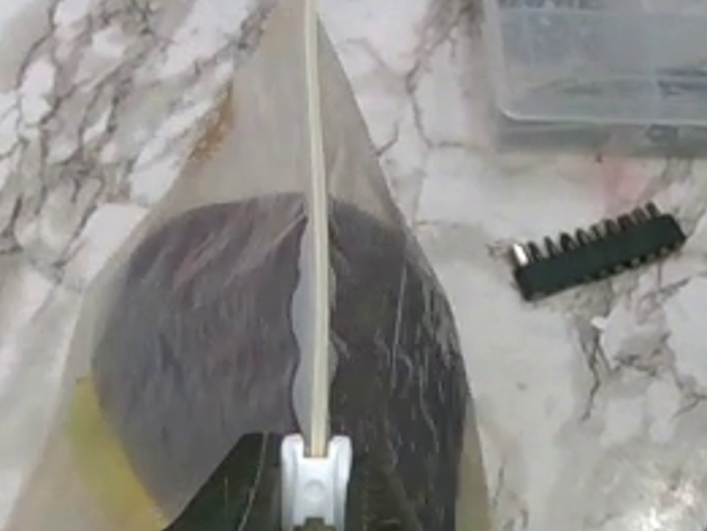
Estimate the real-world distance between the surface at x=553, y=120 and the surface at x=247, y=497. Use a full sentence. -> The surface at x=247, y=497 lies at a distance from the surface at x=553, y=120 of about 361 mm.
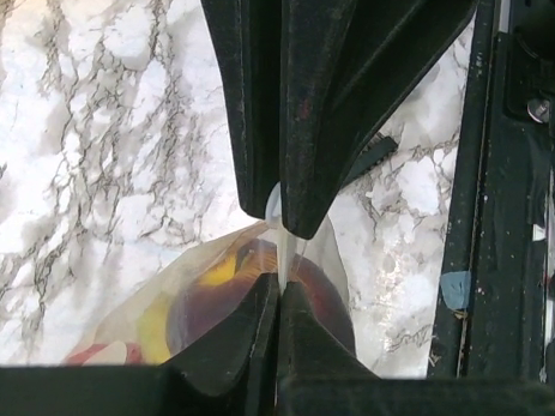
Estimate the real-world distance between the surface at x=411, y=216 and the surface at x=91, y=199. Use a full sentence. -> The surface at x=91, y=199 lies at a distance from the surface at x=411, y=216 of about 271 mm.
